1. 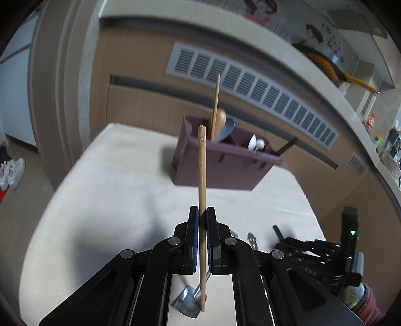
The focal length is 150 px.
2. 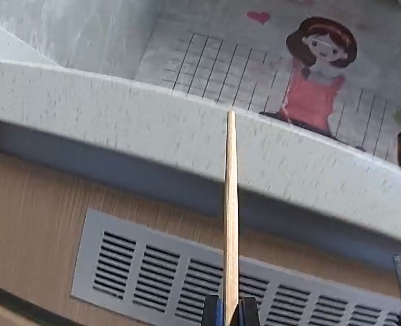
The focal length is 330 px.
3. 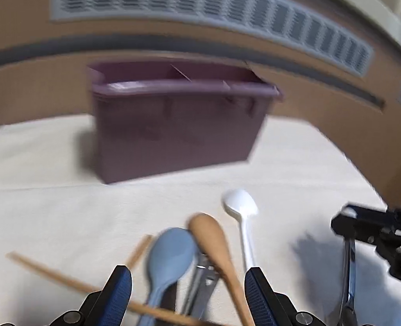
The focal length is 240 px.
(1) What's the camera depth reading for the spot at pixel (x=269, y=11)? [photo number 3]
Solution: approximately 31.9cm
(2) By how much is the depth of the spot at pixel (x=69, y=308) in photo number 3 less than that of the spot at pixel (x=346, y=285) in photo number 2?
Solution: 12.1cm
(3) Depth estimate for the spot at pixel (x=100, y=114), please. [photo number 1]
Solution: approximately 34.7cm
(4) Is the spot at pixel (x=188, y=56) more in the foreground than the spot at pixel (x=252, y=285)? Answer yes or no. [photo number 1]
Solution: no
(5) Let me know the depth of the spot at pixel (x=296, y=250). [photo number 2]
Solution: approximately 25.0cm
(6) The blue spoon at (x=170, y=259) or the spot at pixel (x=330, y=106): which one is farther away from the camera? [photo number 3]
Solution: the spot at pixel (x=330, y=106)
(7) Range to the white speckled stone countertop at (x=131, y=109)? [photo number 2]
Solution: approximately 23.7cm
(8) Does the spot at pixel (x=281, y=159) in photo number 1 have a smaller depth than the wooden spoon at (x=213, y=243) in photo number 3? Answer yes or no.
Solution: no
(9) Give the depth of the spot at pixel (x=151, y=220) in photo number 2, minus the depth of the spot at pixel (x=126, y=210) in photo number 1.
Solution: 5.6cm
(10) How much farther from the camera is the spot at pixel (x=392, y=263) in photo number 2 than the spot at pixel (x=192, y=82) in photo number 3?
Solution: 4.6cm
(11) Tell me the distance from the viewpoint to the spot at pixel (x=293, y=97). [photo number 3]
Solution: approximately 43.8cm
